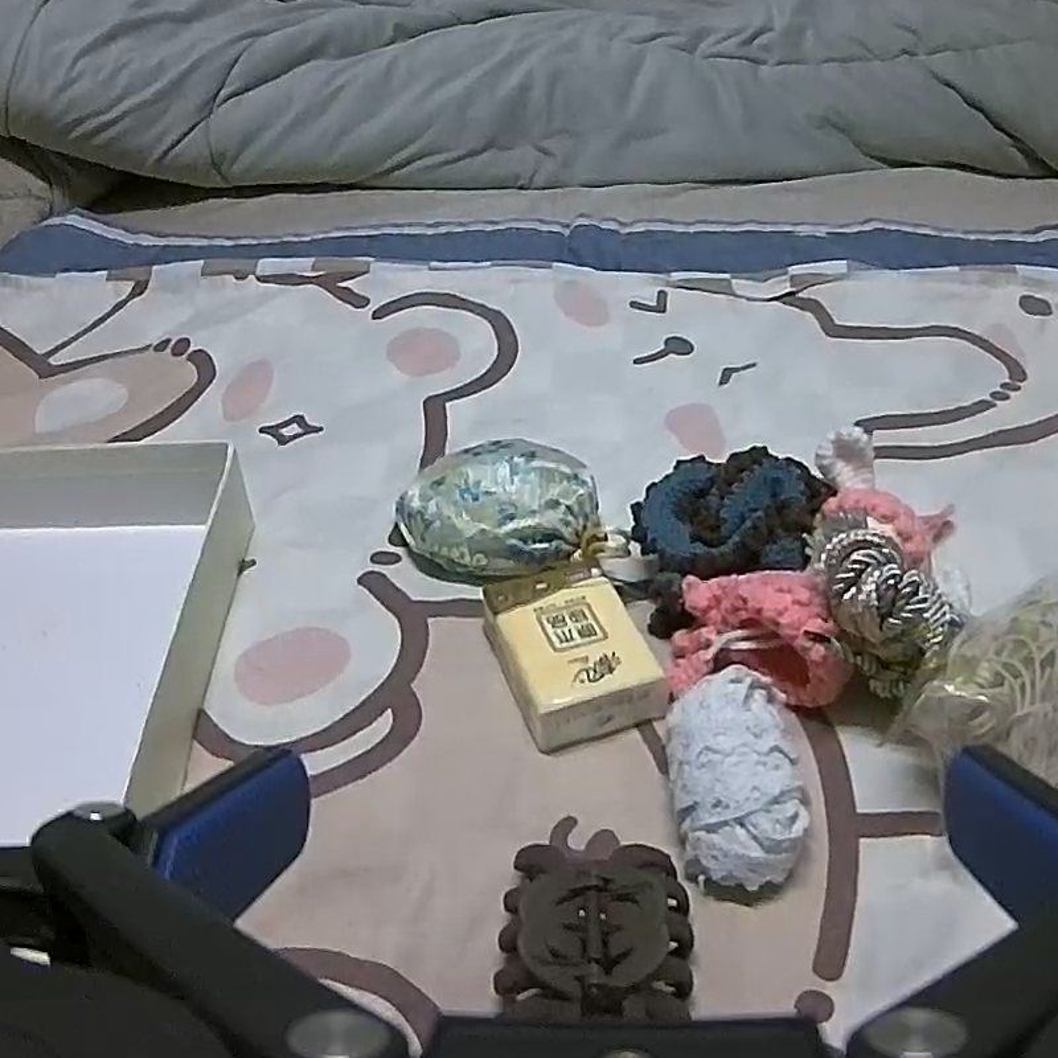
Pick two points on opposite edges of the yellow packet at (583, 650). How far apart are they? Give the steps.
Real span: about 5.6 cm
Endpoints: (508, 682), (638, 627)
Apparent span = sqrt((638 - 508)^2 + (682 - 627)^2) = 141 px
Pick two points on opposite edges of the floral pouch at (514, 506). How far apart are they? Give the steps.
Real span: about 9.4 cm
Endpoints: (394, 526), (597, 493)
Apparent span = sqrt((597 - 394)^2 + (526 - 493)^2) = 206 px
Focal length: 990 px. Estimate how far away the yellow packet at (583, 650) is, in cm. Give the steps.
Distance from the camera = focal length * real span / apparent span = 990 * 5.6 / 141 = 39.3 cm
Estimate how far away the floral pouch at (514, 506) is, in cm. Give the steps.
Distance from the camera = focal length * real span / apparent span = 990 * 9.4 / 206 = 45.2 cm
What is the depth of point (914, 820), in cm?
34.6
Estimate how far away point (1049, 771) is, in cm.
33.6
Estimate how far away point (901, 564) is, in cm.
34.5
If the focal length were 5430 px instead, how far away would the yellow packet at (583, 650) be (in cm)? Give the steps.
Distance from the camera = focal length * real span / apparent span = 5430 * 5.6 / 141 = 215.7 cm
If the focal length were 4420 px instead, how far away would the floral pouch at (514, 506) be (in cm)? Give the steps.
Distance from the camera = focal length * real span / apparent span = 4420 * 9.4 / 206 = 201.7 cm
